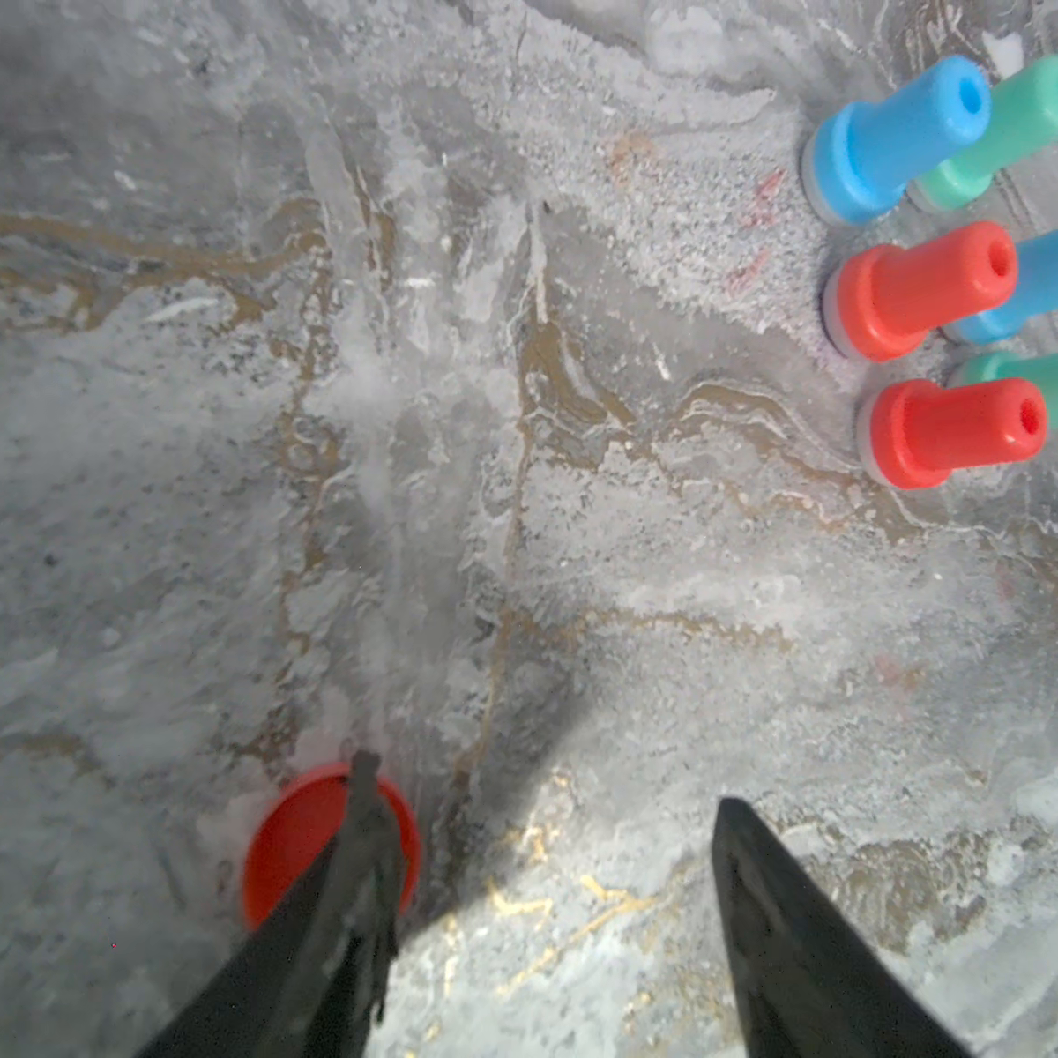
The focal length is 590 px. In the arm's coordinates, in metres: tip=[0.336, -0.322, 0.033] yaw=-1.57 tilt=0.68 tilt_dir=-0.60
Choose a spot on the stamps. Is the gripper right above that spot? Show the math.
Stamps: pixel (920, 289)
Going straight down, the gripper lands at: (513, 790)
Offset right in the image ≈ 0.088 m
Offset up in the image ≈ 0.096 m
Image right, in the arm's axes = (cos(yaw), sin(yaw)) = (cos(-1.57), sin(-1.57)) = (0.001, -1.000)
Image up, in the arm's axes = (-sin(yaw), cos(yaw)) = (1.000, 0.001)
Move = offset right * image right + offset up * image up = 0.088 * (0.001, -1.000) + 0.096 * (1.000, 0.001) = (0.096, -0.088) m
Target = tip + move = (0.336, -0.322) + (0.096, -0.088) = (0.432, -0.410) m
Length of the move = sqrt(0.096^2 + (-0.088)^2) = 0.130 m
Lined up (within 0.02 m)? 0.130 >= 0.02, so no
